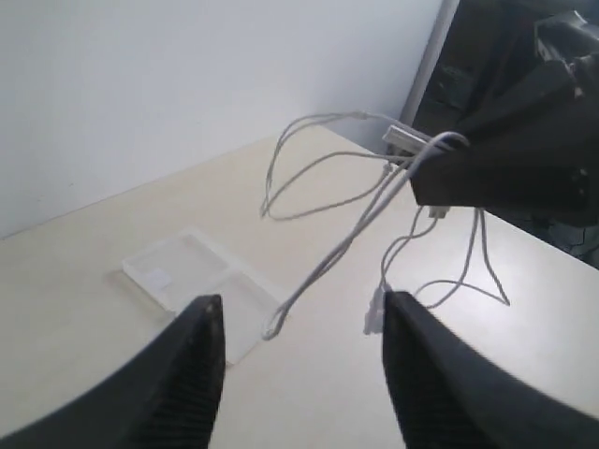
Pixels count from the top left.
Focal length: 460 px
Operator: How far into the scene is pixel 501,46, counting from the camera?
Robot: around 84.7 inches
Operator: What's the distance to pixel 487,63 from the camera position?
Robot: around 86.9 inches
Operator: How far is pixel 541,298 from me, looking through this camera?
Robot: around 26.3 inches
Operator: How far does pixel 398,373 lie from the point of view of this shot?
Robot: around 4.2 inches
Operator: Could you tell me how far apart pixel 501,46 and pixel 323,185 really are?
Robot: around 69.5 inches
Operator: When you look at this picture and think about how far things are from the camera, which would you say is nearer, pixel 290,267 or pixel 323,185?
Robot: pixel 290,267
